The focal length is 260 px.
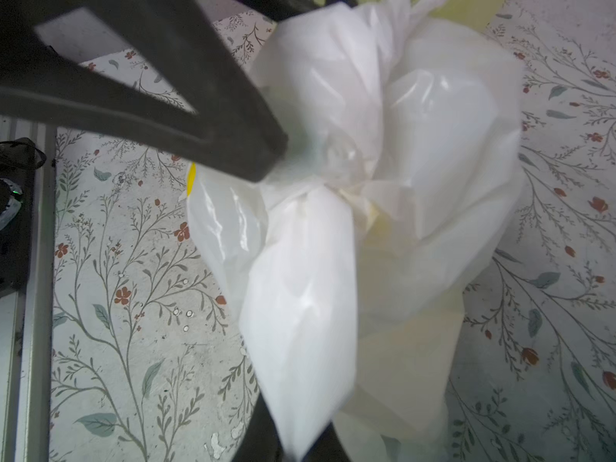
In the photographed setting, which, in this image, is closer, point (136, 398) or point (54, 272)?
point (136, 398)

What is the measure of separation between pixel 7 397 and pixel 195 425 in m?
0.166

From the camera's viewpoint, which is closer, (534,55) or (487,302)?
(487,302)

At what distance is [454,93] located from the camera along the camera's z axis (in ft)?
0.264

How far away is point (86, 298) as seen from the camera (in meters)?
0.235

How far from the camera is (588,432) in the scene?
20.1 cm

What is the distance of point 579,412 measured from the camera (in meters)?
0.205

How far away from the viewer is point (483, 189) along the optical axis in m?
0.087

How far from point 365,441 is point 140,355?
193 millimetres

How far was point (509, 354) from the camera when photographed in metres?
0.221

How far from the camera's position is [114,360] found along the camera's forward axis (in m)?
0.214

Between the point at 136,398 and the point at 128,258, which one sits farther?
the point at 128,258

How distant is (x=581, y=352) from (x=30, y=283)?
0.494 meters

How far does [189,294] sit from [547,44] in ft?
1.821

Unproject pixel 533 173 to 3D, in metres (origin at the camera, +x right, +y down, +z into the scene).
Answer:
(0.238, -0.057, 0.292)

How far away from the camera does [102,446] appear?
7.48 inches

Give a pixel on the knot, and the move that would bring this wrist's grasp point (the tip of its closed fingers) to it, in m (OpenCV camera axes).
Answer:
(330, 178), offset (0.012, -0.062, -0.027)

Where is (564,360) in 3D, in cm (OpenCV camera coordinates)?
(20.0, 9.5, 21.9)
